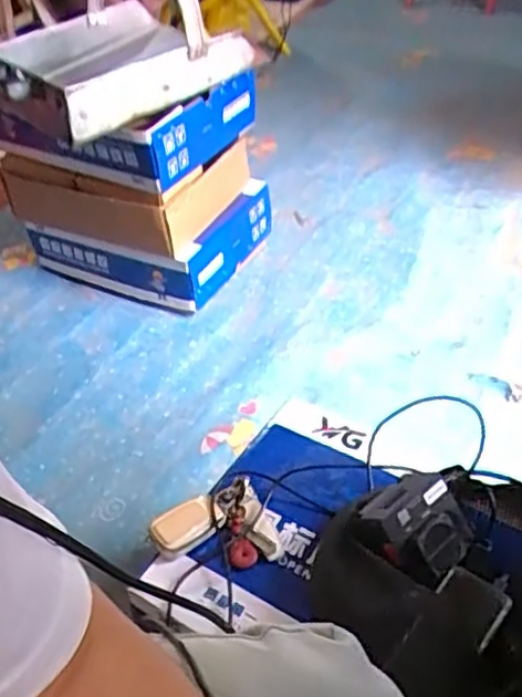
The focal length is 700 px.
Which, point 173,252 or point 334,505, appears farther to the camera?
point 173,252

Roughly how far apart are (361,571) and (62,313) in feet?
2.939

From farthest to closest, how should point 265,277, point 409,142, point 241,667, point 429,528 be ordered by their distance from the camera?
point 409,142 > point 265,277 > point 429,528 > point 241,667

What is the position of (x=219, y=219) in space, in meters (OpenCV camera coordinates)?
(-0.077, -0.237, 1.285)

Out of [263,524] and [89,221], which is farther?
[89,221]

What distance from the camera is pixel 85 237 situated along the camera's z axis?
50.35 inches

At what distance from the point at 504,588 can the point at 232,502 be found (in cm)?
24.8

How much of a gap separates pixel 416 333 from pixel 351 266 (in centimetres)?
24.4

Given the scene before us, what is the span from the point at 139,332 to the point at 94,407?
187 millimetres

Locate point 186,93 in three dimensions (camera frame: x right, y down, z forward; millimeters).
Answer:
(-117, -398, 1094)

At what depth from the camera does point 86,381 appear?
116.6 centimetres

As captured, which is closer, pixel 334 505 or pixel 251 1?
pixel 334 505

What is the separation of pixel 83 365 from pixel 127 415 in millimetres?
141

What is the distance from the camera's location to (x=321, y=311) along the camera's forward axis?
4.260ft

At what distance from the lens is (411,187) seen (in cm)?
153.1

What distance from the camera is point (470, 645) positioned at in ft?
1.733

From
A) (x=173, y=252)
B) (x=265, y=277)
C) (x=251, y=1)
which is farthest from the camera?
(x=251, y=1)

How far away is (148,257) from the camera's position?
4.025 feet

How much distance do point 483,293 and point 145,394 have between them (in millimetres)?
664

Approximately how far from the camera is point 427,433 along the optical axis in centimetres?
112.9

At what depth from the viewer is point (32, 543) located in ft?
0.913

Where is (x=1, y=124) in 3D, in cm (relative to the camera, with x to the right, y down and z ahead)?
(-45.7, -39.4, 122.0)

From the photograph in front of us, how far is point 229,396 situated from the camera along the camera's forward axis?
112.7cm
